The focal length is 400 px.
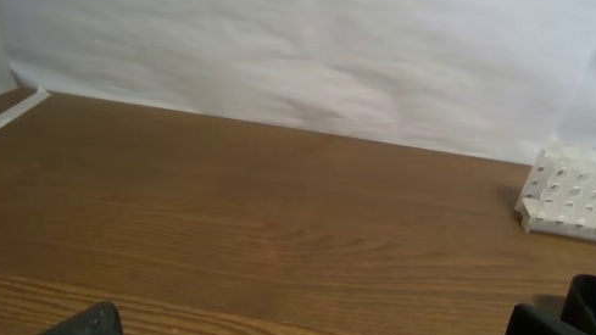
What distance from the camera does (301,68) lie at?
1.967 feet

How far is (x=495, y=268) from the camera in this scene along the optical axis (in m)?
0.381

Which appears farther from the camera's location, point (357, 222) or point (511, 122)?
point (511, 122)

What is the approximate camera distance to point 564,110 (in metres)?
0.561

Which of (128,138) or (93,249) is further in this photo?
(128,138)

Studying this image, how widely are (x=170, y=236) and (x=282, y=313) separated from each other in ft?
0.462

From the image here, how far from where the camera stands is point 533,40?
531 mm

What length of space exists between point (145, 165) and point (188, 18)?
24.0cm

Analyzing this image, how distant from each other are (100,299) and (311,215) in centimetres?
21.7

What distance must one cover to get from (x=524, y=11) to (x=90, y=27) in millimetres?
631

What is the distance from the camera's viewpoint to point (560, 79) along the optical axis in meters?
0.545

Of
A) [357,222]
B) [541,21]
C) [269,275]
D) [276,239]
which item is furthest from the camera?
[541,21]

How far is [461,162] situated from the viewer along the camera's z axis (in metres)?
0.590

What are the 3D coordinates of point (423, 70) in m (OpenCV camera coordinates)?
(0.182, -0.141, 0.571)

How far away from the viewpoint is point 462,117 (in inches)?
23.22

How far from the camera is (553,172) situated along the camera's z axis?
0.413 m

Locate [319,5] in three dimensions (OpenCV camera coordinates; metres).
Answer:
(0.031, -0.225, 0.556)

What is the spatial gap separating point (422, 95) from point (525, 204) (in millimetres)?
222

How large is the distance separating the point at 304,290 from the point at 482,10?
17.36 inches

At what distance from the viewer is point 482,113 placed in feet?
1.911

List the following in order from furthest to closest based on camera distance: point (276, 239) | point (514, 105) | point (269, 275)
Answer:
point (514, 105) → point (276, 239) → point (269, 275)

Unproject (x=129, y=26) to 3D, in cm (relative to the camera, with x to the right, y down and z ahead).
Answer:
(-25.5, -21.5, 61.6)

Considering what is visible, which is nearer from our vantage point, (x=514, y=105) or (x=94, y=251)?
(x=94, y=251)
